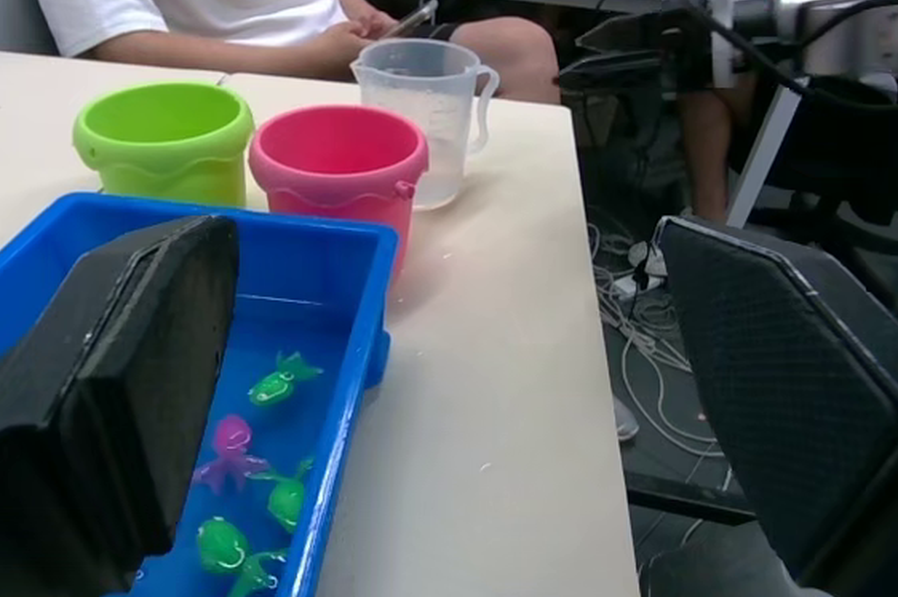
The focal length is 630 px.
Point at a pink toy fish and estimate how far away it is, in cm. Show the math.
Pixel: (234, 433)
Opposite edges: (212, 448), (260, 471)
Span in the image = sqrt((260 - 212)^2 + (471 - 448)^2) = 53 px
True span ≈ 2.5 cm
Depth = focal length * true span / span in the image = 630 * 2.5 / 53 = 29.7 cm
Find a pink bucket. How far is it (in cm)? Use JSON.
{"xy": [333, 162], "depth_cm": 44.4}
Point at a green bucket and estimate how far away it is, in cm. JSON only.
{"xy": [166, 150], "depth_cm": 37.6}
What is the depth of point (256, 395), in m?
0.32
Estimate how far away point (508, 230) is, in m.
0.48
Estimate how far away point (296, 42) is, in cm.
95.8
